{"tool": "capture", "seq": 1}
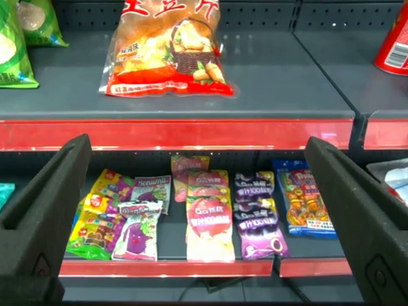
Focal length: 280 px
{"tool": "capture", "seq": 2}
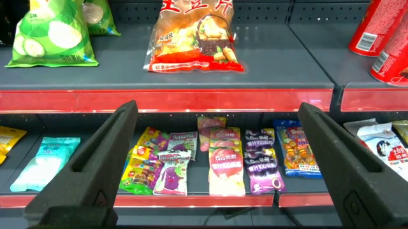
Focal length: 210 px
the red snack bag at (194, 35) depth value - 372 mm
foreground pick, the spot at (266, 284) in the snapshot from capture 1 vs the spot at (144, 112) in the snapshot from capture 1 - the spot at (144, 112) in the snapshot from capture 1
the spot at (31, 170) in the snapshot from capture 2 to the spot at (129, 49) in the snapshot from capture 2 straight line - 598 mm
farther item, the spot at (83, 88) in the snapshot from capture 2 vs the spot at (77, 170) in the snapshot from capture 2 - the spot at (83, 88) in the snapshot from capture 2
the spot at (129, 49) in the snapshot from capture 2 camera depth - 458 mm
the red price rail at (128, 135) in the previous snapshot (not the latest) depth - 343 mm
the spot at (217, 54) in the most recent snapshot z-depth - 379 mm
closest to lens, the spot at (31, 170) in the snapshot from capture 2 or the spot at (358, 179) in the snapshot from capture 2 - the spot at (358, 179) in the snapshot from capture 2
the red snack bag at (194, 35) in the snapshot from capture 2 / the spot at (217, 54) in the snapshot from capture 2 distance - 53 mm
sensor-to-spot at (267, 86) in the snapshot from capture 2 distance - 359 mm
